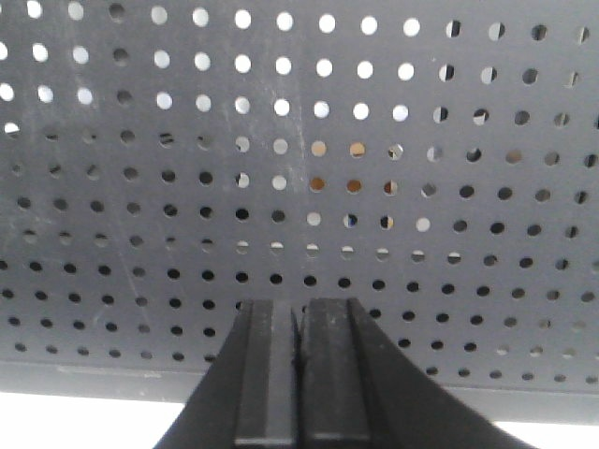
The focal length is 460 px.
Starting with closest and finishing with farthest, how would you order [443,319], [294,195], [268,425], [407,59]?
[268,425], [407,59], [294,195], [443,319]

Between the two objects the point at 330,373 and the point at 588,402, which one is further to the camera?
the point at 588,402

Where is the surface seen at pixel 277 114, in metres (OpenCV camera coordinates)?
(-0.008, -0.039, 0.188)

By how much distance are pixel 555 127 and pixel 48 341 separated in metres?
0.251

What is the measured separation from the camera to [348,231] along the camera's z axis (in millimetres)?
205

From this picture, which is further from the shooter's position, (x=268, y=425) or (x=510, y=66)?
(x=510, y=66)

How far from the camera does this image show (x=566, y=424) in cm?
24.2

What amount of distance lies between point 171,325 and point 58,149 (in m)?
0.096

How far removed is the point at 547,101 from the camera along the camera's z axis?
182 millimetres

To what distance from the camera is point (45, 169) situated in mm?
200

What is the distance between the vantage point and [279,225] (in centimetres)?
20.5

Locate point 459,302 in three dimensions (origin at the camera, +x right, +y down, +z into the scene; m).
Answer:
(0.075, 0.043, 0.216)

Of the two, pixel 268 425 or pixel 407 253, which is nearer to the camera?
pixel 268 425

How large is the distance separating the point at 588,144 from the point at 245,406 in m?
0.179

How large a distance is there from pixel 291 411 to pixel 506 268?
166 millimetres

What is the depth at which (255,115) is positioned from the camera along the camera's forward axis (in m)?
0.189

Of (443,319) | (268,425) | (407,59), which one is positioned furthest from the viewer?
(443,319)

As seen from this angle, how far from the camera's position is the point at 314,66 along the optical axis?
182 mm

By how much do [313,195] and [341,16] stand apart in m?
0.072

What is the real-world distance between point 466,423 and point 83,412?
234 millimetres

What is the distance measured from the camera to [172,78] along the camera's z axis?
18.6cm

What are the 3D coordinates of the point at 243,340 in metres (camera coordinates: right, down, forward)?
(-0.011, 0.026, 0.092)

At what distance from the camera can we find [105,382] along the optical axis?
0.240 meters
